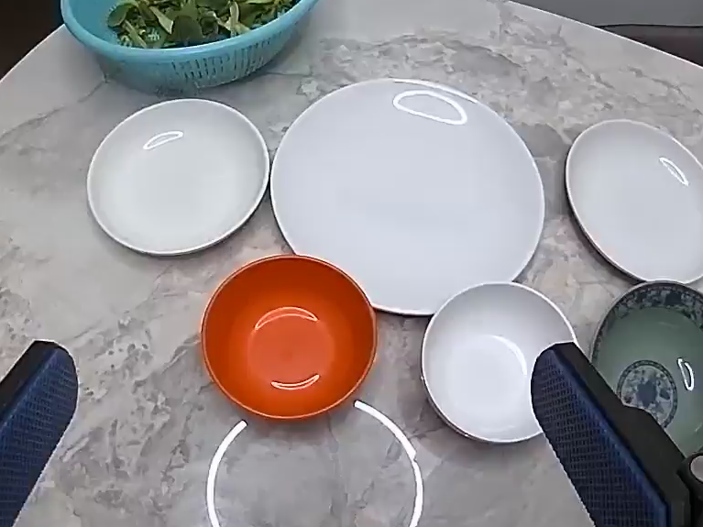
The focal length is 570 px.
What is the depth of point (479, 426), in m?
0.36
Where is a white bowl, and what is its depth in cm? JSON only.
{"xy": [492, 363], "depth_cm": 38.5}
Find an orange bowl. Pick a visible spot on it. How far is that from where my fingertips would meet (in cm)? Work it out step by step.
Where the fingertips would meet: at (304, 336), depth: about 13.1 cm
Orange bowl: at (291, 349), depth: about 39.0 cm
Ahead = object depth - fingertip depth = 39.0 - 13.1 = 25.9 cm
Right of the fingertips: about -1.0 cm
Down from the fingertips: about 7.9 cm
Straight-line distance = sqrt(ahead^2 + right^2 + down^2) = sqrt(25.9^2 + (-1.0)^2 + 7.9^2) = 27.1 cm
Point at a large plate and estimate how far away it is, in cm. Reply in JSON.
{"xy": [407, 195], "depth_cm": 46.4}
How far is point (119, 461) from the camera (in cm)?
34.8
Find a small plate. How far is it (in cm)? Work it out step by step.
Pixel: (178, 175)
Edges: (89, 207), (267, 147)
Apparent size = sqrt((267 - 89)^2 + (207 - 147)^2) = 188 px
Physical size: about 16.0 cm
Depth = focal length * physical size / apparent size = 570 * 16.0 / 188 = 48.5 cm
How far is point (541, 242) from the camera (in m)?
0.44
